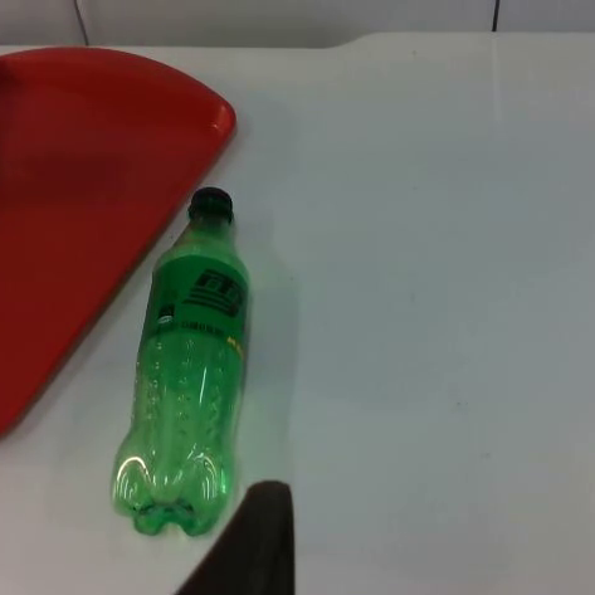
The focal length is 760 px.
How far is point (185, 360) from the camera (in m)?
0.42
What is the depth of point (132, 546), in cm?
41.2
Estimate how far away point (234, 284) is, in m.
0.47
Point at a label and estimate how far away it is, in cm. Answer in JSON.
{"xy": [199, 294], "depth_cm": 44.9}
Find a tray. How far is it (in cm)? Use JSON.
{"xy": [105, 137], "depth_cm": 64.2}
